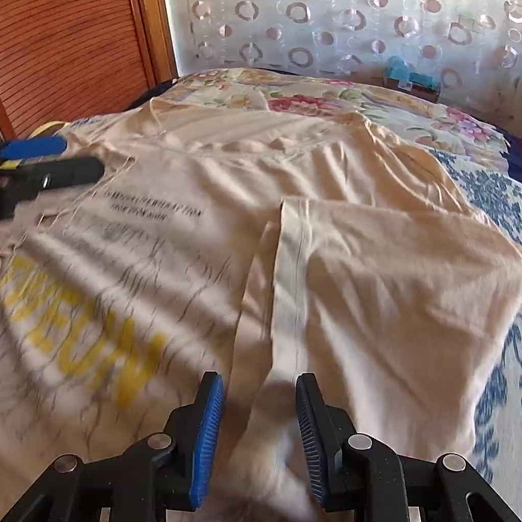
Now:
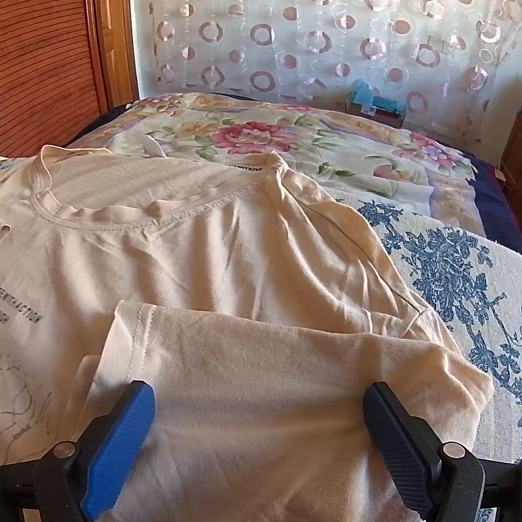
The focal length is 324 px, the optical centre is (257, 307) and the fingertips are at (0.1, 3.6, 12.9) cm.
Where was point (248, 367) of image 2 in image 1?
[382, 233]
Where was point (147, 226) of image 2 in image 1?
[276, 155]
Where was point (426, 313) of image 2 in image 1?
[480, 214]
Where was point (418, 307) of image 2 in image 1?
[475, 210]
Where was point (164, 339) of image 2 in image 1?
[321, 215]
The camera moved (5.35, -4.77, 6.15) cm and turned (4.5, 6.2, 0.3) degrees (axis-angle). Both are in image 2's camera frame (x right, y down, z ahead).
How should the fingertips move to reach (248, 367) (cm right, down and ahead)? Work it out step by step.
Match in image 1: (382, 233)
Lens distortion: noticeable, but triangulation still works here
Without the rotation = (382, 233) rotated by (-4.5, -6.2, -0.3) degrees = (341, 261)
Parallax in y = 261 - 367 = -106 px
Pixels from centre = 261 - 307 = -46 px
Depth = (focal length * move down - pixels from centre * move ahead) / parallax = (324 * (-4.77) - (-46) * 6.15) / (-106) = (-1545.48 - (-282.9)) / (-106) = -1262.58 / (-106) = 11.9 cm
Right of the camera = (x - centre x) * depth / focal length = (248 - 257) * 11.9 / 324 = -0.3 cm
Down from the camera = (y - centre y) * depth / focal length = (367 - 307) * 11.9 / 324 = 2.2 cm
Offset = (right, down, depth) - fingertips = (-0.3, 2.2, 11.9) - (0.1, 3.6, 12.9) = (-0.4, -1.4, -1.0) cm
Is that point where the fingertips would close? maybe
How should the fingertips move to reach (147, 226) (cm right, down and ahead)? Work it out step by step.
Match in image 1: (276, 155)
Lens distortion: too large to triangulate
Estimated depth ≈ 19.1 cm
Right of the camera ≈ -6.9 cm
Down from the camera ≈ -5.1 cm
Offset = (right, down, depth) - fingertips = (-6.9, -5.1, 19.1) - (0.1, 3.6, 12.9) = (-7.0, -8.7, 6.2) cm
Is that point where the fingertips would close? no
